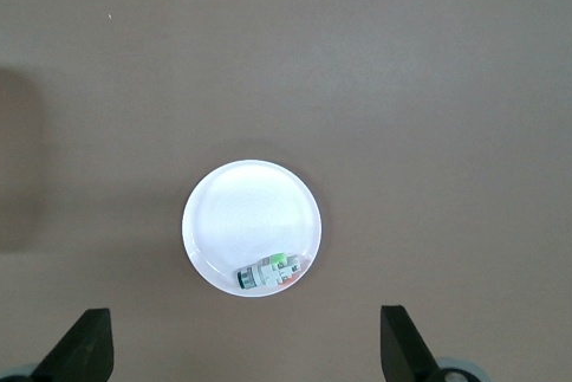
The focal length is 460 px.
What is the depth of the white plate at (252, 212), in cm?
61.7
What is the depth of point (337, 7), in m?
0.602
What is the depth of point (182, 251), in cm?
62.6
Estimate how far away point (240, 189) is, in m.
0.617
